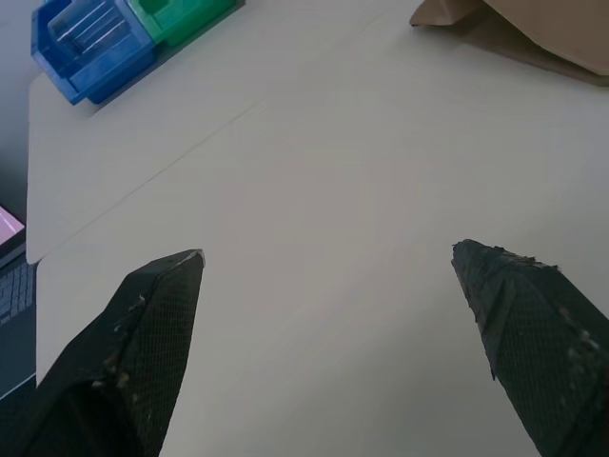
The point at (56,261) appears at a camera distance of 0.327 metres.
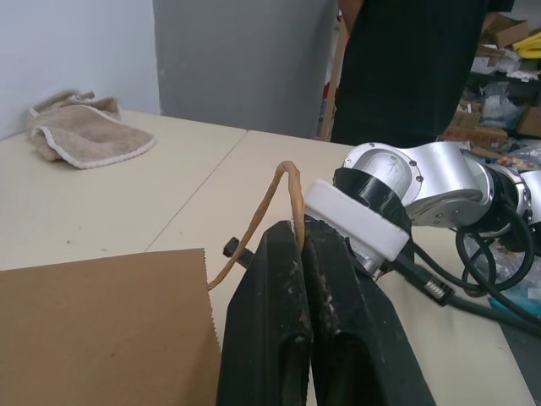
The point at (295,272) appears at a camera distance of 0.065 metres.
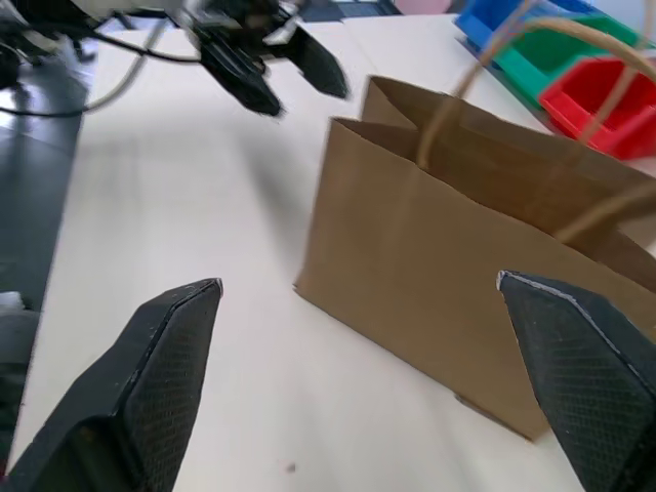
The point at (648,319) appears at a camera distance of 0.171 metres.
